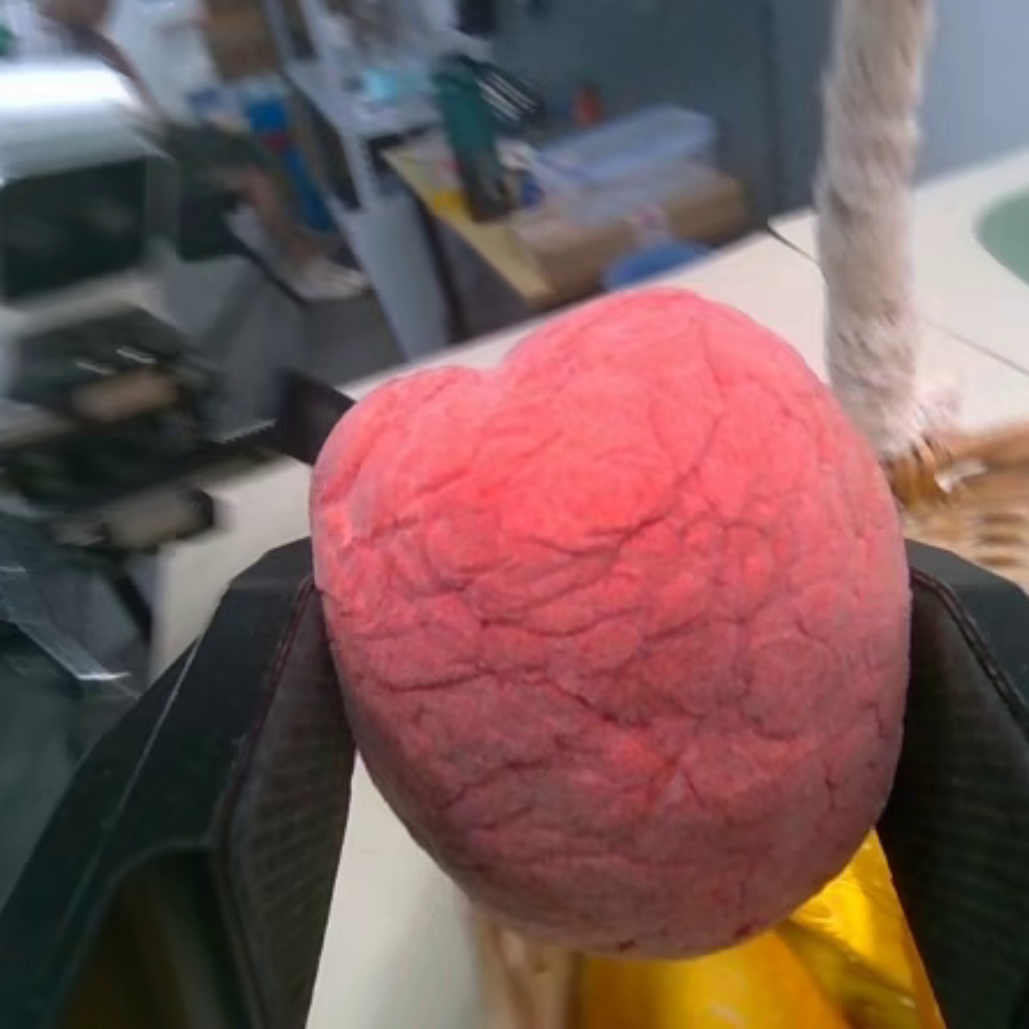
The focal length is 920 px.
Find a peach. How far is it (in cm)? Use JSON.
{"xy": [611, 650], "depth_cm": 6.5}
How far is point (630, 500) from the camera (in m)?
0.067
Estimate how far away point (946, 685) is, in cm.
7.2
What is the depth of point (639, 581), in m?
0.066
